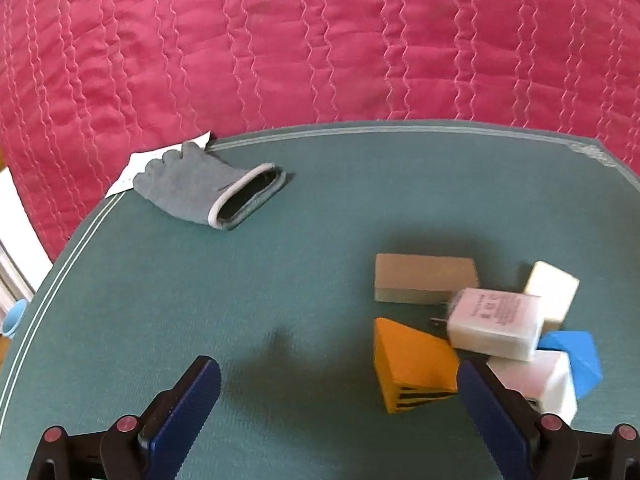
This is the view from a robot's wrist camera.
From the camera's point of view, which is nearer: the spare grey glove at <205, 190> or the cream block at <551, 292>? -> cream block
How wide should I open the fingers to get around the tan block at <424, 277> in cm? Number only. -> 2.9
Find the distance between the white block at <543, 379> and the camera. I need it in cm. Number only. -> 10.4
